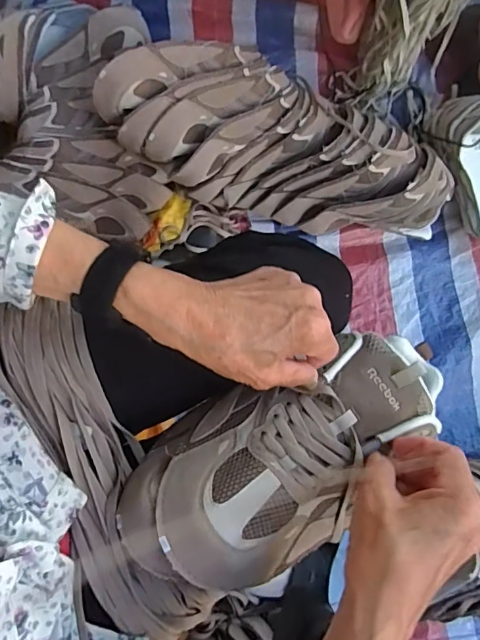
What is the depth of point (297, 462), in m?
0.335
